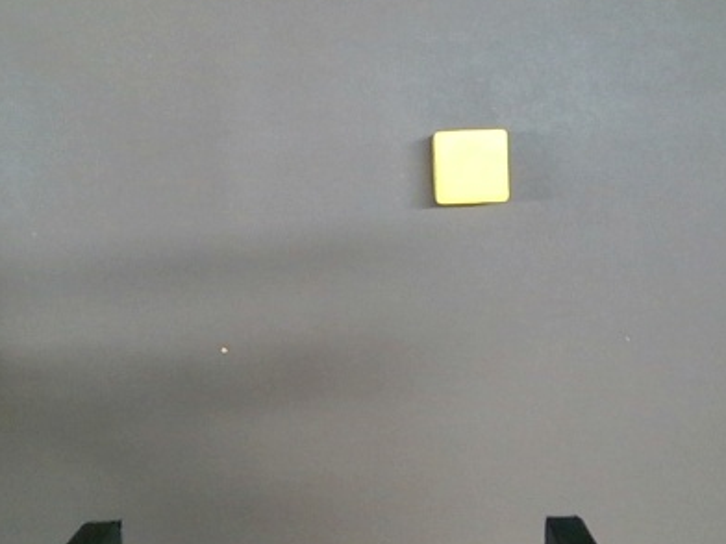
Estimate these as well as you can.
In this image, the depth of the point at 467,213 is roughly 537 millimetres.
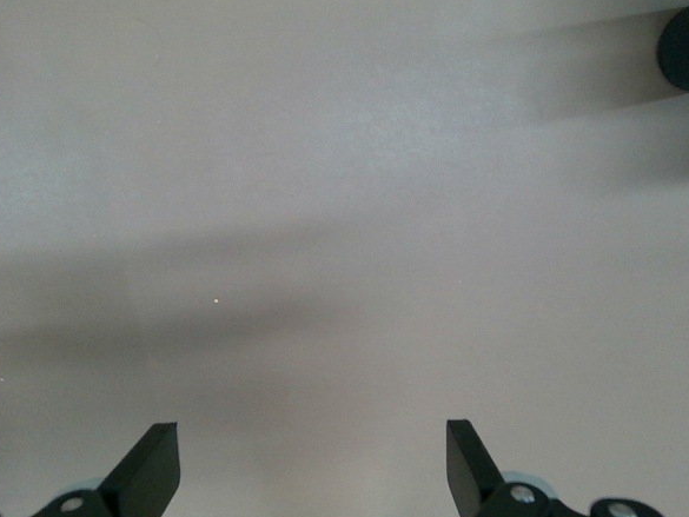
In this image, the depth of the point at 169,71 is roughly 536 millimetres.
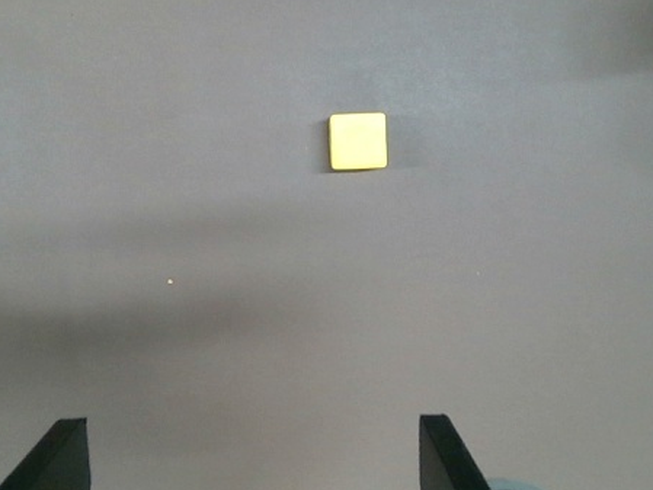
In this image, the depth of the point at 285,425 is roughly 602 millimetres.
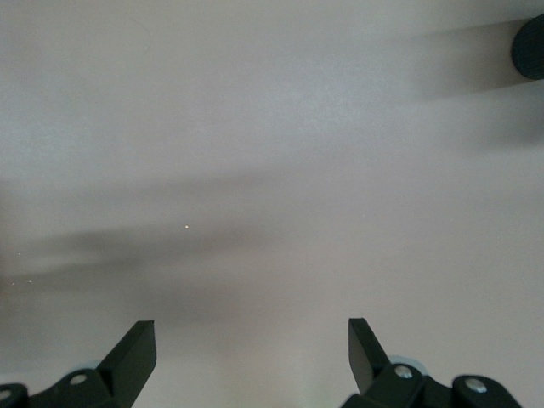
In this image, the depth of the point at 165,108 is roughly 543 millimetres.
